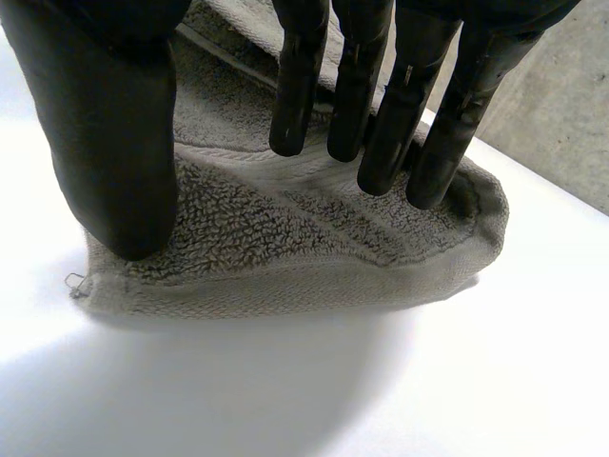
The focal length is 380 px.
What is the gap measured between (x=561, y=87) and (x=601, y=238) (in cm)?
26.2

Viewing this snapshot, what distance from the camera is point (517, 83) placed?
0.591 meters

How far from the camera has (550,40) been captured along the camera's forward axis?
55.4 cm

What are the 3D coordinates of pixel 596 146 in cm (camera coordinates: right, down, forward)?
(42.8, -11.5, 53.9)

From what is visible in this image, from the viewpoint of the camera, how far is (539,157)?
1.927 ft

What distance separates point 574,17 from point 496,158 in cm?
22.0

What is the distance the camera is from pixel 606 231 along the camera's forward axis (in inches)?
18.00

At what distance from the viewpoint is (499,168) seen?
0.525m

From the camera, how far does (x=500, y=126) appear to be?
24.28 inches

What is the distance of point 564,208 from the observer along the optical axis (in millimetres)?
471

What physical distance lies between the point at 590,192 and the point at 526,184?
0.132 metres

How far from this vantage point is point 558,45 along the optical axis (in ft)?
1.805

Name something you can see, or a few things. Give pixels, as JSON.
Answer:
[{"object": "towel", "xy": [284, 256]}]

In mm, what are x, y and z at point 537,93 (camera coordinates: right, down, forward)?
(366, -204, 576)
